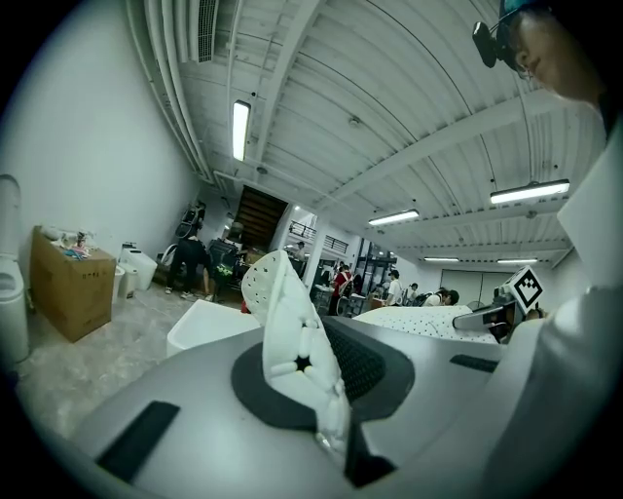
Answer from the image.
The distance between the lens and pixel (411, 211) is 2.31 metres.
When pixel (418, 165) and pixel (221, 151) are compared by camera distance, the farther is pixel (221, 151).
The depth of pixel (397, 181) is 2.13 metres.
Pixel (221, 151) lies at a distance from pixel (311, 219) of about 2.97 metres.
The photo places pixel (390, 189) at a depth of 2.39 metres.
